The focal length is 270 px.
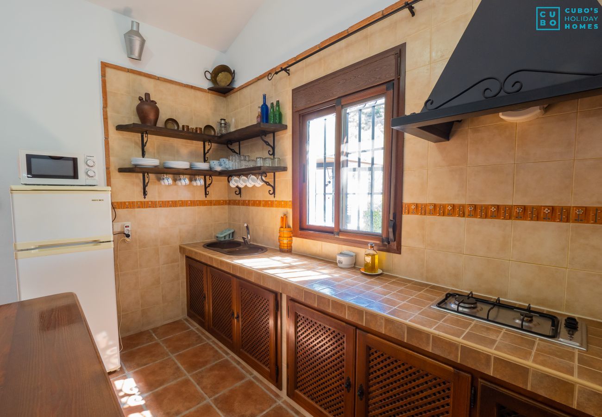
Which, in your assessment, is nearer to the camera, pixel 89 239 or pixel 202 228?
pixel 89 239

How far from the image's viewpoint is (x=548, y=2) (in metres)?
1.05

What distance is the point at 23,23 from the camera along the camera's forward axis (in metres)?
2.13

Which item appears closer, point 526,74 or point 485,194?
point 526,74

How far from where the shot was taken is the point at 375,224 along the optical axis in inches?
79.8

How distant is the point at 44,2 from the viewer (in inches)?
86.9

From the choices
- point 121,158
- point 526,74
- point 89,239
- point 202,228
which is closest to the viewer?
point 526,74

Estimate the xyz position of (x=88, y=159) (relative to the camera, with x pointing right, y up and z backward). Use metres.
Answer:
(-1.69, 0.39, -2.12)

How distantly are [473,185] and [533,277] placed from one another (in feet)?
1.78

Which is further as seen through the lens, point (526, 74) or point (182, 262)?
point (182, 262)

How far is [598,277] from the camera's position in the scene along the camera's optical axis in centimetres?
119

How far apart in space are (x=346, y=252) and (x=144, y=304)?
227 cm

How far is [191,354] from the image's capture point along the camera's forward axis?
2445 mm

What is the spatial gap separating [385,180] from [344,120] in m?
0.67

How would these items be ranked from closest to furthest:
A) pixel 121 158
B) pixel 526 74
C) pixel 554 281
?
pixel 526 74, pixel 554 281, pixel 121 158

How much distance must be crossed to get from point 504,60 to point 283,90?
6.27ft

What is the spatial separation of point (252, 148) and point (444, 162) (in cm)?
208

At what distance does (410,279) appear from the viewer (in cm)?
176

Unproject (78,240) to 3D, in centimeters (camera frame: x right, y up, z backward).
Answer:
(-169, -24, -202)

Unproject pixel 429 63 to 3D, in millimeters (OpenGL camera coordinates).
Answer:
(784, 883, -1623)

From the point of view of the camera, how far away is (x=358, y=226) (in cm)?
215

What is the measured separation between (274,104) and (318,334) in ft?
7.05

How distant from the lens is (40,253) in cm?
188
